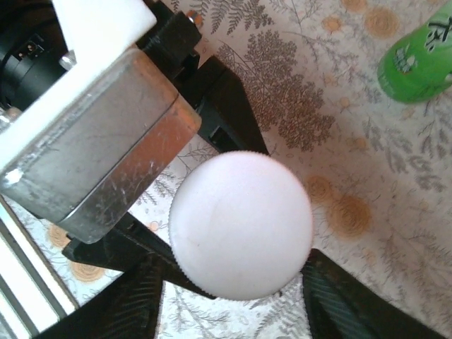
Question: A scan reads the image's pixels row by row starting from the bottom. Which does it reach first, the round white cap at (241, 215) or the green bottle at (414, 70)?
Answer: The round white cap

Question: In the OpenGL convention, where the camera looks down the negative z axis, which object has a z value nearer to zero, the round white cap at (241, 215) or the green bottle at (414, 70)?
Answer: The round white cap

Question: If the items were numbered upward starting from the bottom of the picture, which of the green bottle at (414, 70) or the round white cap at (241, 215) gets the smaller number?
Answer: The round white cap

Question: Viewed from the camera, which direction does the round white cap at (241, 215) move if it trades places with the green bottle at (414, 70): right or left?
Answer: Right

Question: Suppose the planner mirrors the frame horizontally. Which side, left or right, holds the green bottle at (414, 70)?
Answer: Left

